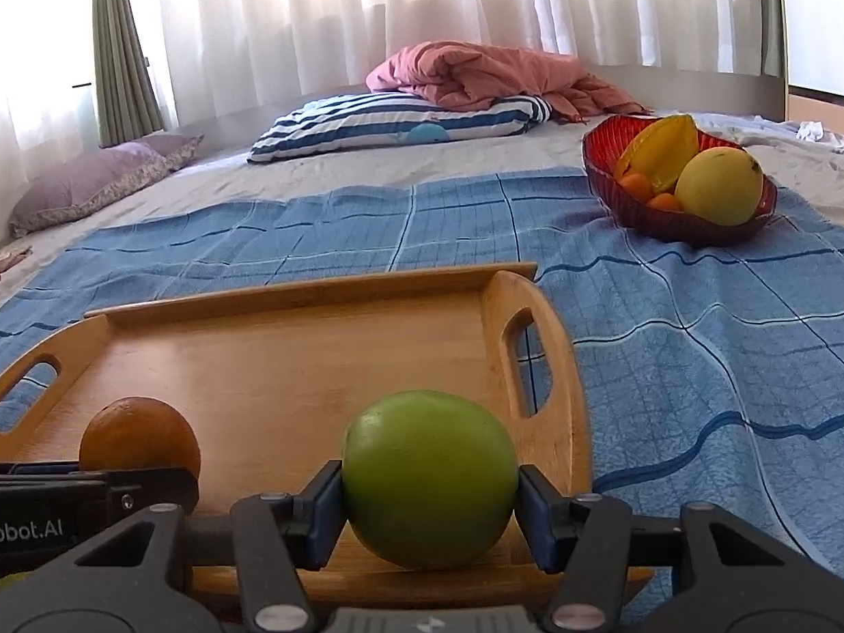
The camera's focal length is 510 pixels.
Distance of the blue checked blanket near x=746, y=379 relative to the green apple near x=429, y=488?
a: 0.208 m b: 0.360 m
a
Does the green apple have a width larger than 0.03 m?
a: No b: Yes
b
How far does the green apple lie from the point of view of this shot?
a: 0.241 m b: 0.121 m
b
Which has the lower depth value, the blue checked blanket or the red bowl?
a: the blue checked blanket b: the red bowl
a
